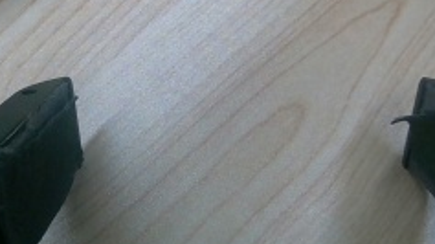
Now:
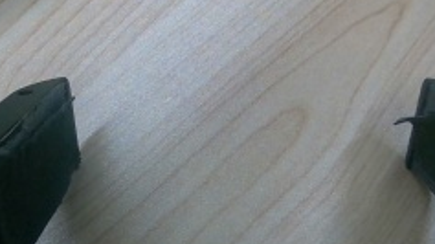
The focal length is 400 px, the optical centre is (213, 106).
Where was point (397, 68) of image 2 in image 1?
[394, 65]
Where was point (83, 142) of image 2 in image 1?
[84, 138]
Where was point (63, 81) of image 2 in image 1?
[66, 81]
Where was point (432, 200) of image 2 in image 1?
[429, 196]
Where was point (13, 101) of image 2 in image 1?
[17, 101]
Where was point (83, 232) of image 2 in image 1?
[84, 227]
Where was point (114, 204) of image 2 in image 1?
[114, 199]
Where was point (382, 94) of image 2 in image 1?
[380, 90]
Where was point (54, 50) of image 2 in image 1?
[54, 47]
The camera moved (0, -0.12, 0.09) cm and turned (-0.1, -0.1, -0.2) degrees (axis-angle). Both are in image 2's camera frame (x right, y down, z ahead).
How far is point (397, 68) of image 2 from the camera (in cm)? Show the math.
Match in image 1: (394, 65)
Lens distortion: small
Corrected for the turn = (394, 65) rotated by (0.1, 0.1, 0.2) degrees = (395, 65)
Shift in y = 65 - 68 = -3 px, too small to triangulate
Depth by eye: about 11.1 cm
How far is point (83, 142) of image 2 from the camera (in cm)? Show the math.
Match in image 1: (84, 138)
Lens distortion: small
Corrected for the turn = (84, 138) rotated by (0.1, 0.1, 0.2) degrees = (85, 137)
Shift in y = 137 - 142 = -5 px, too small to triangulate
Depth by eye: about 10.3 cm
